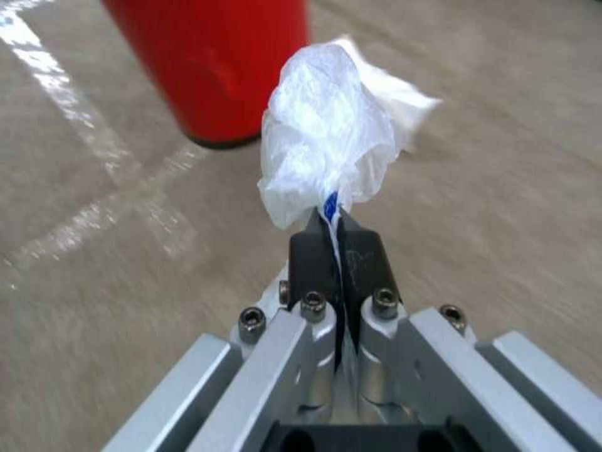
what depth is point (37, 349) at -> Point (37, 349) sits about 31.6 cm away.
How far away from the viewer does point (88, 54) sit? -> Point (88, 54) sits about 59.6 cm away.
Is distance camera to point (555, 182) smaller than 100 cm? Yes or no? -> Yes
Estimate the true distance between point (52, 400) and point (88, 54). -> Just about 51.8 cm.
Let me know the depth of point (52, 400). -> The camera is 29.3 cm from point (52, 400).
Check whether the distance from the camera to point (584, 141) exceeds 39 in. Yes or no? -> No
